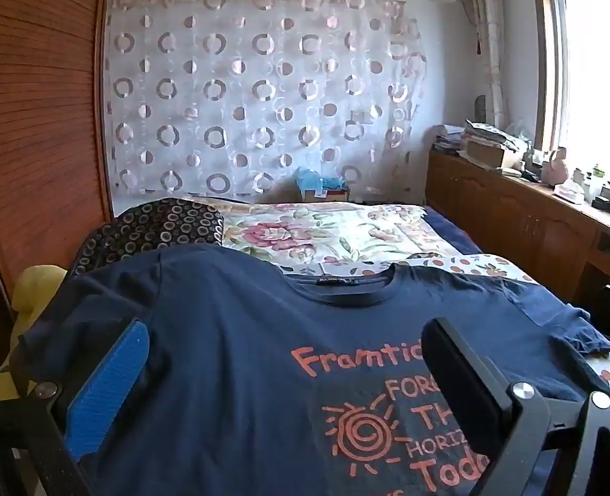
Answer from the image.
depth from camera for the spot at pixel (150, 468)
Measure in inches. 7.1 inches
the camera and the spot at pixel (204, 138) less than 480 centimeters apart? yes
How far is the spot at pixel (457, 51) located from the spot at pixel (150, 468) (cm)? 271.1 centimeters
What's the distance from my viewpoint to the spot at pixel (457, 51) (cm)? 194.5 centimeters
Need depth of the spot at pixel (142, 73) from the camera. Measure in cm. 168.1 centimeters
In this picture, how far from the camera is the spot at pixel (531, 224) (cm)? 136.0 centimeters
